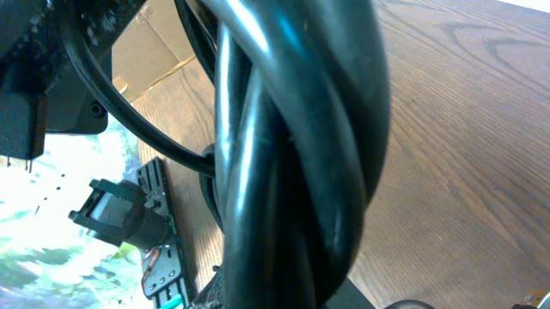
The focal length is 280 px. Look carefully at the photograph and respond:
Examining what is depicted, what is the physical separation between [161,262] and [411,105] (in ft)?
1.609

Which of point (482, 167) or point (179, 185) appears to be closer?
point (482, 167)

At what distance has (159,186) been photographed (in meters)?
0.573

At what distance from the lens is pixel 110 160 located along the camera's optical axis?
977 mm

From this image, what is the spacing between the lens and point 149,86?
36.06 inches

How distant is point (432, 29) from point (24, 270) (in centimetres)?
175.7

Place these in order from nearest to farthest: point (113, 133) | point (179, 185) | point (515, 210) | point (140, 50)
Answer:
point (515, 210)
point (179, 185)
point (140, 50)
point (113, 133)

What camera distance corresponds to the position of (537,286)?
0.932ft

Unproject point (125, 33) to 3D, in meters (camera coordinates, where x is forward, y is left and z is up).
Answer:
(0.798, 0.426, 0.345)

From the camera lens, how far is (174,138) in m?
0.690

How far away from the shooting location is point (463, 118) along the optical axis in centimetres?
41.7

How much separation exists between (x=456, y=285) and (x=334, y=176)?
1.135ft

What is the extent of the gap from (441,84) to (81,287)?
5.931ft

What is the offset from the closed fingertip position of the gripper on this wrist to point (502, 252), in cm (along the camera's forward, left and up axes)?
(21.5, -25.8, -7.7)

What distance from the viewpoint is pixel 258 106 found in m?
0.060

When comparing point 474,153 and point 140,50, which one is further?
point 140,50

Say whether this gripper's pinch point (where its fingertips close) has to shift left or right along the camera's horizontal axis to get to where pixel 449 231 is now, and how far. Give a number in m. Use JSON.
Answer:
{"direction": "right", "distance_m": 0.218}

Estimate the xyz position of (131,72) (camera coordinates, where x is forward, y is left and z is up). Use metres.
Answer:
(0.870, 0.445, 0.254)

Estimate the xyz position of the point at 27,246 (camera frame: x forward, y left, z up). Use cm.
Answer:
(115.4, 102.5, -39.1)

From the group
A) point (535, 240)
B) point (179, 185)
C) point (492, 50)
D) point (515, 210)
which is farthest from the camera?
point (179, 185)

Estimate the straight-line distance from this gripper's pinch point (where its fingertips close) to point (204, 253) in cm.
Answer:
41.3

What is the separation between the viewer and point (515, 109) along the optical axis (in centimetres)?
39.4

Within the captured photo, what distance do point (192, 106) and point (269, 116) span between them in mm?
723

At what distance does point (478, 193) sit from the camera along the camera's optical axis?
1.157 feet

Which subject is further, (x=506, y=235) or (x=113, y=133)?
(x=113, y=133)

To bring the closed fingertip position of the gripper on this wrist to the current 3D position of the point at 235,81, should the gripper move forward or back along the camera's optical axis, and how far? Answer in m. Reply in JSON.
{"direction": "back", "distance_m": 0.031}

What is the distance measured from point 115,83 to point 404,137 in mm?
851
